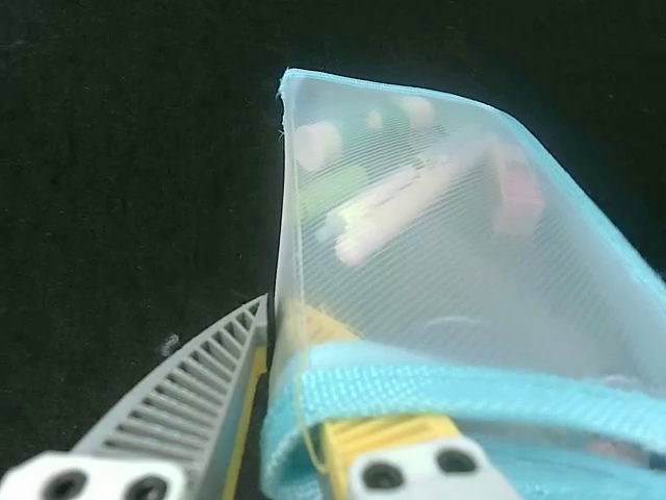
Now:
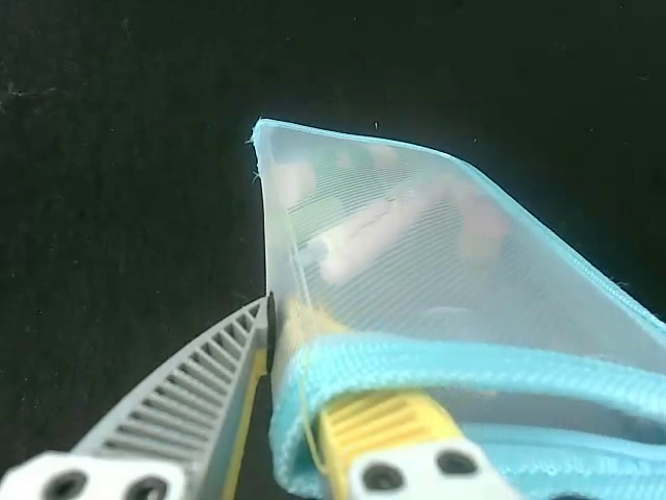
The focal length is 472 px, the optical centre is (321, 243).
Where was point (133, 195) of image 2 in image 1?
[109, 159]
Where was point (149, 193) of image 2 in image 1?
[126, 156]
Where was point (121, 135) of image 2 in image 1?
[94, 92]
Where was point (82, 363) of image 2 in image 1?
[57, 342]
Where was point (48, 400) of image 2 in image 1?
[20, 382]
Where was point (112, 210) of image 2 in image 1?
[86, 176]
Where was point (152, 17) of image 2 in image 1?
out of view
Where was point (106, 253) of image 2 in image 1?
[80, 223]
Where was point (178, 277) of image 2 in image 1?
[160, 250]
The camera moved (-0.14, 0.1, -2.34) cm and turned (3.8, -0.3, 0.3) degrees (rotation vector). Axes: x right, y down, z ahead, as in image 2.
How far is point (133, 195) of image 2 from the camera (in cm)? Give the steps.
Same point in image 1: (109, 159)
Lens distortion: small
Corrected for the turn = (109, 159) rotated by (-3.8, 0.3, -0.3) degrees = (114, 192)
Parallax in x = 114 − 133 = -19 px
Pixels from centre = 114 − 321 = -207 px
Depth = (focal length × move right − pixels from centre × move ahead) ÷ parallax = (472 × (-0.14) − (-207) × (-2.34)) ÷ (-19) = (-66.08 − 484.38) ÷ (-19) = -550.46 ÷ (-19) = 29.0 cm
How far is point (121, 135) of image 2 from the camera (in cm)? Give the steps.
Same point in image 1: (94, 92)
Lens distortion: small
Corrected for the turn = (94, 92) rotated by (-3.8, 0.3, -0.3) degrees = (101, 127)
Parallax in x = 101 − 121 = -20 px
Pixels from centre = 101 − 321 = -220 px
Depth = (focal length × move right − pixels from centre × move ahead) ÷ parallax = (472 × (-0.14) − (-220) × (-2.34)) ÷ (-20) = (-66.08 − 514.8) ÷ (-20) = -580.88 ÷ (-20) = 29.0 cm
